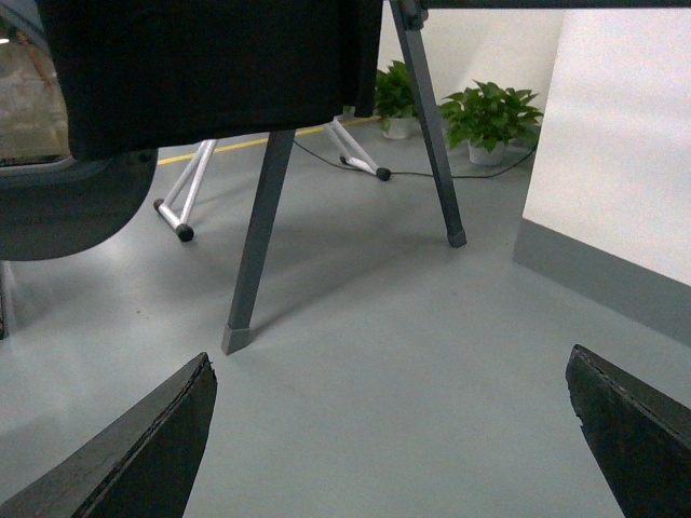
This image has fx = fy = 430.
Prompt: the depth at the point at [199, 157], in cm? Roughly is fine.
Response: Approximately 132cm

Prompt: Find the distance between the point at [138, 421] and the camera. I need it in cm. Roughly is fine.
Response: Approximately 8cm

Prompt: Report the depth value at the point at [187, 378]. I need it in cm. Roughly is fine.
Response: Approximately 9cm

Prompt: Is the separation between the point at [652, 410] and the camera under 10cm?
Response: Yes

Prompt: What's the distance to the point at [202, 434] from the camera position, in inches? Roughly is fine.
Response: Approximately 4in

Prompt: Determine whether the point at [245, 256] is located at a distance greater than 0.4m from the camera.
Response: Yes

